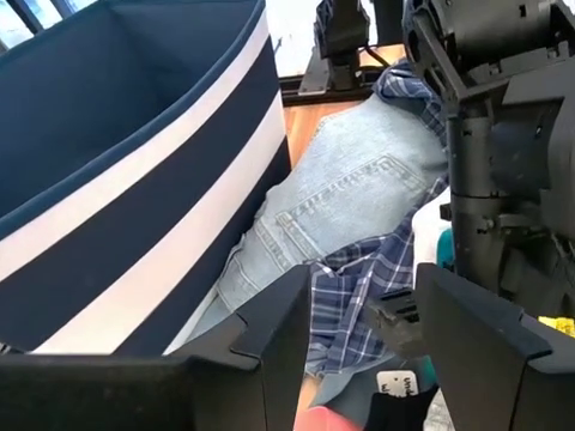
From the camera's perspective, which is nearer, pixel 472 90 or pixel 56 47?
pixel 472 90

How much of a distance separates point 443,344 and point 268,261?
343mm

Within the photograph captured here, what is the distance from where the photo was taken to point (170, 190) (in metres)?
0.337

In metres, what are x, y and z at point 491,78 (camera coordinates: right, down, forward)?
(0.099, -0.066, 0.179)

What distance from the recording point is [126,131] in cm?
57.1

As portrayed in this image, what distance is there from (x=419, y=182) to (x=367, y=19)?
0.302m

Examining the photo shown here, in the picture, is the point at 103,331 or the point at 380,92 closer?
the point at 103,331

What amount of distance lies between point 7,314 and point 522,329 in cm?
31.3

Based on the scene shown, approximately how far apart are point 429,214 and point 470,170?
155 mm

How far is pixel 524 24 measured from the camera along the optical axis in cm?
18.2

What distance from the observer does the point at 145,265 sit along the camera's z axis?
352 millimetres

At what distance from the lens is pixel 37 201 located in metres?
0.250

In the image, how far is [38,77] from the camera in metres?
0.485

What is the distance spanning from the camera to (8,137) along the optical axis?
468 mm

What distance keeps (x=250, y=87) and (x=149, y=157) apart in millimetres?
147

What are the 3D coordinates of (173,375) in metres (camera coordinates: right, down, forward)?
(-0.011, 0.015, 0.037)

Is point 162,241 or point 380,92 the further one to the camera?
point 380,92

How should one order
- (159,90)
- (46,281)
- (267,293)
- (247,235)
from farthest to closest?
(159,90)
(247,235)
(46,281)
(267,293)

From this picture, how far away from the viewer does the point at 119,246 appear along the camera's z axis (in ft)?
1.043

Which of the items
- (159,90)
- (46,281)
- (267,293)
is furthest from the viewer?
(159,90)

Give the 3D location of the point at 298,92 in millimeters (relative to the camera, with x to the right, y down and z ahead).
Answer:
(23, -231, 731)

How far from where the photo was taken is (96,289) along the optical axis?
319 millimetres

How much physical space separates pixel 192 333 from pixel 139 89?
1.157 ft
